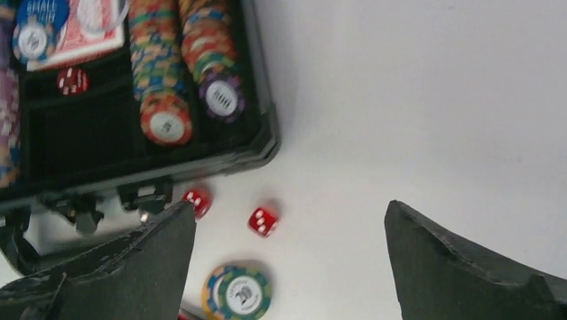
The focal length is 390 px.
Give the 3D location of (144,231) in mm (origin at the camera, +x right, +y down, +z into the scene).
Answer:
(-38, 20, 109)

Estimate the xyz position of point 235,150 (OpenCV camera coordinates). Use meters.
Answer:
(-0.033, -0.007, 0.265)

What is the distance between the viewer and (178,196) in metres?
0.312

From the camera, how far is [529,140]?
0.278 meters

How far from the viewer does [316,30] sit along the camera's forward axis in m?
0.326

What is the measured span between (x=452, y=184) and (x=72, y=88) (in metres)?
0.318

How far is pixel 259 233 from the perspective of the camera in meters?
0.285

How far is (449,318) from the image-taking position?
87 millimetres

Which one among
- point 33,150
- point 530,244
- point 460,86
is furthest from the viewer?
point 33,150

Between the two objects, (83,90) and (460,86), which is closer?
(460,86)

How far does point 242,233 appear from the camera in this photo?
0.303 metres

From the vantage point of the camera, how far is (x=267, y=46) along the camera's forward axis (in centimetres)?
33.2

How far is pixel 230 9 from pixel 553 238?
28.8cm

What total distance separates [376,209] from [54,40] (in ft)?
1.000

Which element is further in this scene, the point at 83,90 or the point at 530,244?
the point at 83,90

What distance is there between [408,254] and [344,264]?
17.4 cm

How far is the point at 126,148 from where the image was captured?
322 mm

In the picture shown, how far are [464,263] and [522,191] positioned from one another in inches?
8.95

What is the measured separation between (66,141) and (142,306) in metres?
0.287

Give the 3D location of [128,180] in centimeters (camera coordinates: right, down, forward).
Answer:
(-10.9, 1.5, 27.6)

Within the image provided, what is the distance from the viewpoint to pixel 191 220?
0.467ft

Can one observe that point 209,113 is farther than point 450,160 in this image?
Yes

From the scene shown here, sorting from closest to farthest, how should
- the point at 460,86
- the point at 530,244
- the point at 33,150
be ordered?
the point at 530,244 → the point at 460,86 → the point at 33,150
